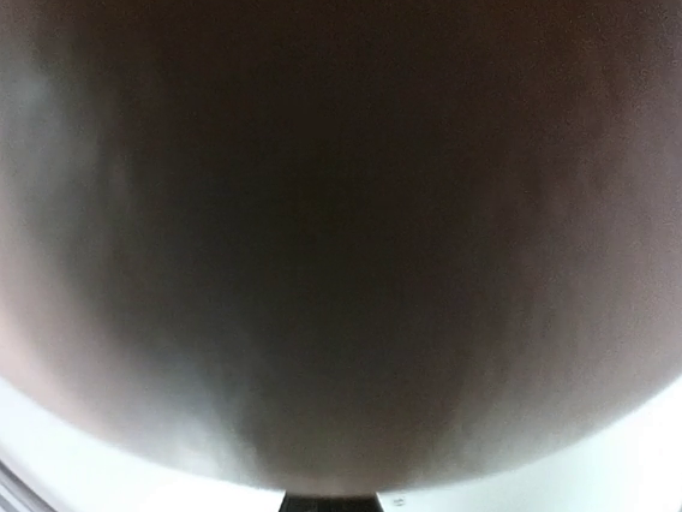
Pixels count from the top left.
The estimated depth of the surface at (47, 458) from the camera is 199 mm.
A string stretched from the surface at (15, 423) to the surface at (47, 458) would measure 35 mm.
In the real scene, the surface at (125, 494) and the surface at (527, 489) are separated by 242 mm, point to point.
The distance between the camera and the surface at (494, 483) comes out to 205 mm.
